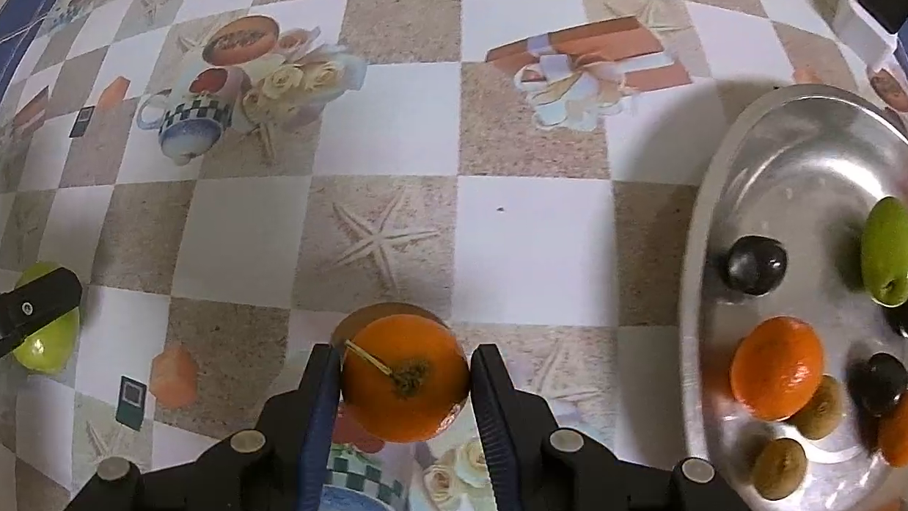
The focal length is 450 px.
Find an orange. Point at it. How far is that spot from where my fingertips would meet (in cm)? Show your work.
Where the fingertips would meet: pixel (404, 366), depth ≈ 12.9 cm
Orange: pixel (404, 404), depth ≈ 11.1 cm
Ahead = object depth - fingertip depth = 11.1 - 12.9 = -1.8 cm
Right of the fingertips ≈ 0.0 cm
Down from the fingertips ≈ 0.5 cm
Distance = √(ahead² + right² + down²) = √((-1.8)² + 0.0² + 0.5²) = 1.9 cm
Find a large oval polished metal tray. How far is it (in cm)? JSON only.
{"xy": [763, 189], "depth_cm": 15.7}
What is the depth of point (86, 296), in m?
0.212
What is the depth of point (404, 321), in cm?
12.2
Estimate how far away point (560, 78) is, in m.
0.195
